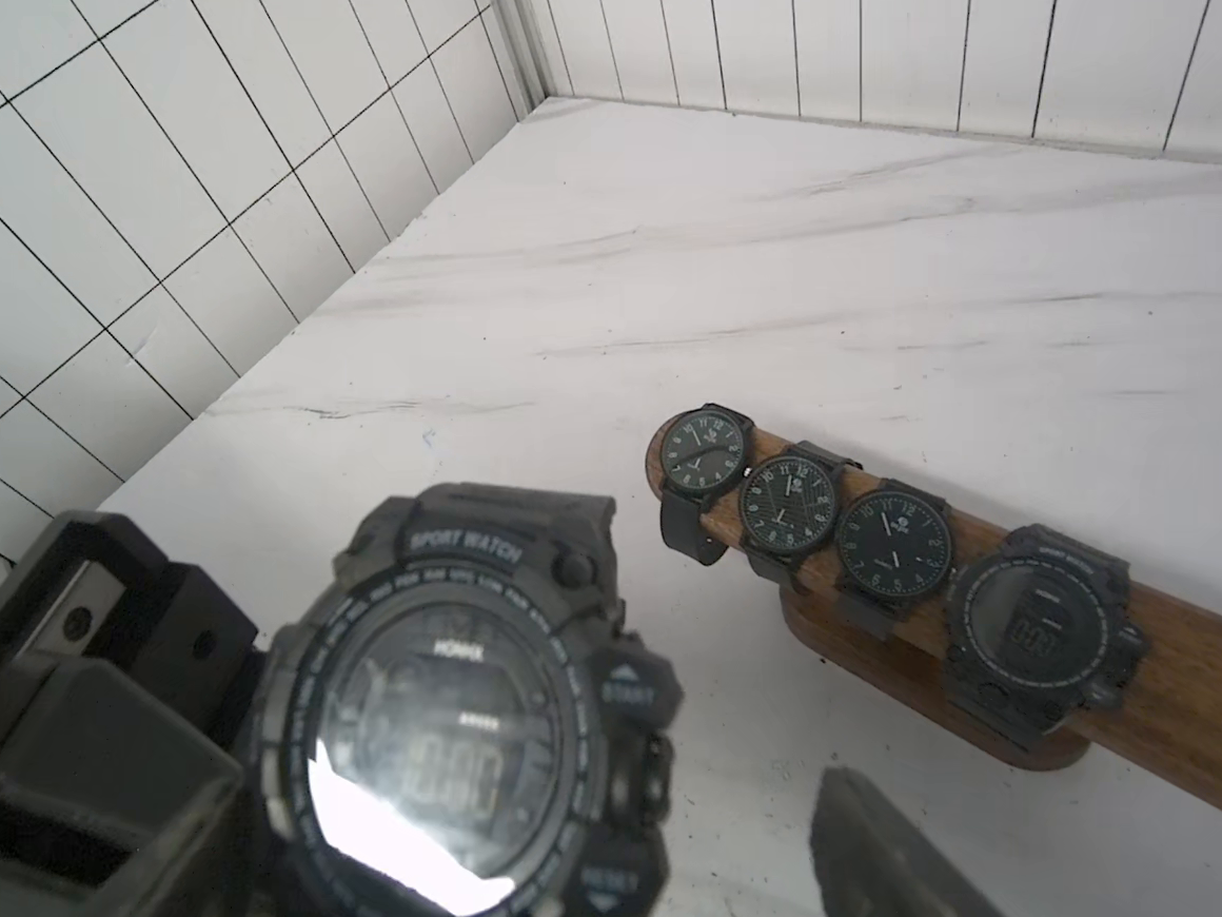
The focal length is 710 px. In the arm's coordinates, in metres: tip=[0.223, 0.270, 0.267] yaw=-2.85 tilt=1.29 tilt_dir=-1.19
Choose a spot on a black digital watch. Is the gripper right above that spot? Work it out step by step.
Black digital watch: pixel (455, 745)
Going straight down, the gripper lands at: (531, 815)
Gap right in the image: about -0.002 m
Gap up in the image: about 0.000 m
Image right, in the arm's axes = (cos(yaw), sin(yaw)) = (cos(-2.85), sin(-2.85)) = (-0.958, -0.287)
Image up, in the arm's axes = (-sin(yaw), cos(yaw)) = (0.287, -0.958)
Move = gap right * image right + gap up * image up = -0.002 * (-0.958, -0.287) + 0.000 * (0.287, -0.958) = (0.002, 0.001) m
New position = tip + move = (0.223, 0.270) + (0.002, 0.001) = (0.225, 0.271) m
Distance to move = sqrt(0.002^2 + 0.001^2) = 0.002 m
Lined up (within 0.02 m)? 0.002 < 0.02, so yes
